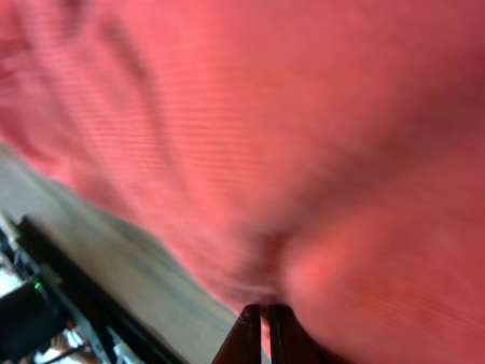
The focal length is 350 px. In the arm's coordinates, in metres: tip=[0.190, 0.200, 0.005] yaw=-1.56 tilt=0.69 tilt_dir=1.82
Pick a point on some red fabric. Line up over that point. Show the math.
Red fabric: at (356, 149)
Spot straight below the gripper: (301, 290)
Error right in the picture ≈ 0.009 m
Error up in the picture ≈ 0.047 m
Picture right, in the arm's axes = (cos(yaw), sin(yaw)) = (cos(-1.56), sin(-1.56)) = (0.011, -1.000)
Picture up, in the arm's axes = (-sin(yaw), cos(yaw)) = (1.000, 0.011)
Move = error right * picture right + error up * picture up = 0.009 * (0.011, -1.000) + 0.047 * (1.000, 0.011) = (0.047, -0.008) m
Goal = tip + move = (0.190, 0.200) + (0.047, -0.008) = (0.237, 0.192) m
Distance to move = sqrt(0.047^2 + (-0.008)^2) = 0.048 m
Lined up to begin with (within 0.02 m)? 0.048 >= 0.02, so no
